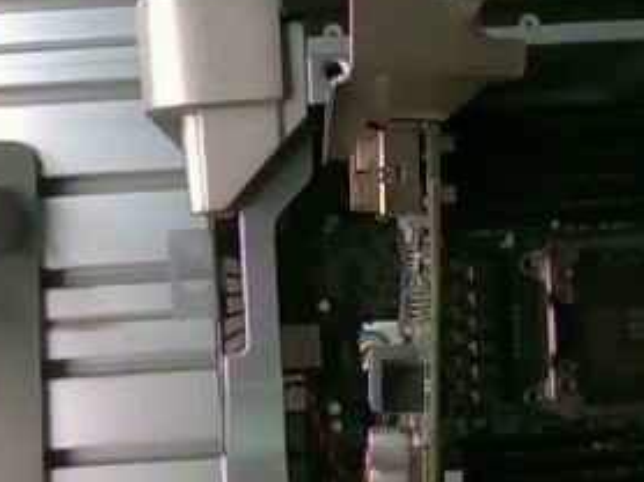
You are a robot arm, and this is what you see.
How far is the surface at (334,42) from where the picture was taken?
Roughly 23.8 centimeters.

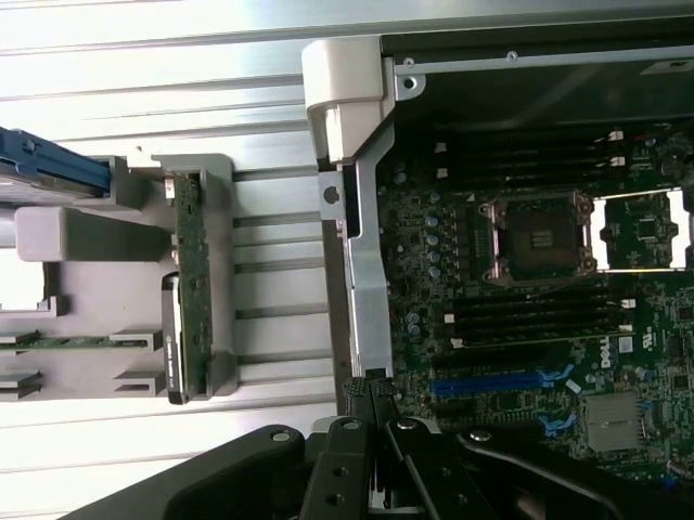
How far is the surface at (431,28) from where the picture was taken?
Roughly 36.7 centimeters.

